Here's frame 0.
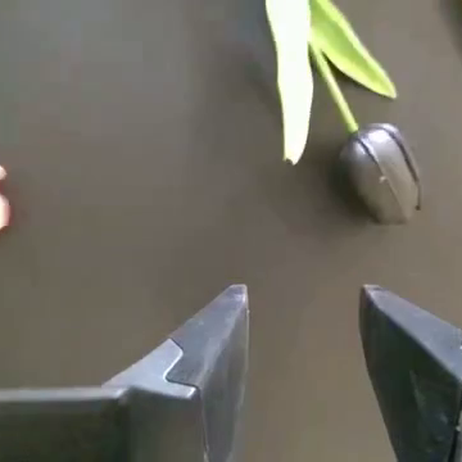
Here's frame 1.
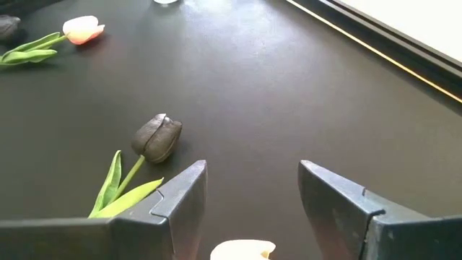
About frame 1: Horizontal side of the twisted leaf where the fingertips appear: right
